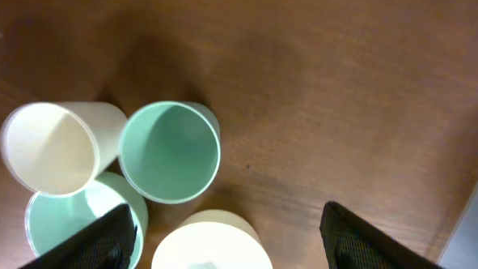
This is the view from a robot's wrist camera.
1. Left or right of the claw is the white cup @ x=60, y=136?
Left.
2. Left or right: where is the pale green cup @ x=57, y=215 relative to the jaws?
Left.
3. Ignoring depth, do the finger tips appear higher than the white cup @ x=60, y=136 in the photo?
No.
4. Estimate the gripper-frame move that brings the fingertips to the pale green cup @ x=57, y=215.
Left 191 mm; down 145 mm; forward 142 mm.
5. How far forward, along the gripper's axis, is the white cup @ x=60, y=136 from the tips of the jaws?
133 mm.
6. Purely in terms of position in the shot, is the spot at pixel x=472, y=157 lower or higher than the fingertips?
Higher.
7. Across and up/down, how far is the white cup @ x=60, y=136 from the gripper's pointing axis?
Left 152 mm; down 40 mm.
